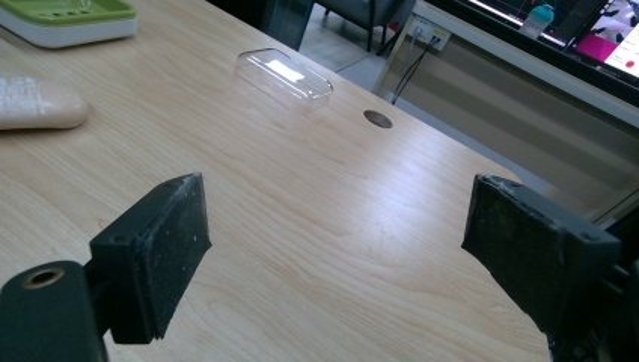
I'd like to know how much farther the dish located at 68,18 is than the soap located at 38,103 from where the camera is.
Estimated 0.094 metres.
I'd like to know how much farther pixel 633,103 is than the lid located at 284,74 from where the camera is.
Estimated 0.995 metres.
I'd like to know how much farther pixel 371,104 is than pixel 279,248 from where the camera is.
Estimated 0.305 metres.
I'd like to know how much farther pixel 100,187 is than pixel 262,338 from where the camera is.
Estimated 0.050 metres.
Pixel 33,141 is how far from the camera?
It's about 0.286 metres away.
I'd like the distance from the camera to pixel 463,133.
Roughly 1.798 metres.
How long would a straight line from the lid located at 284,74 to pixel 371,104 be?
roughly 0.174 metres
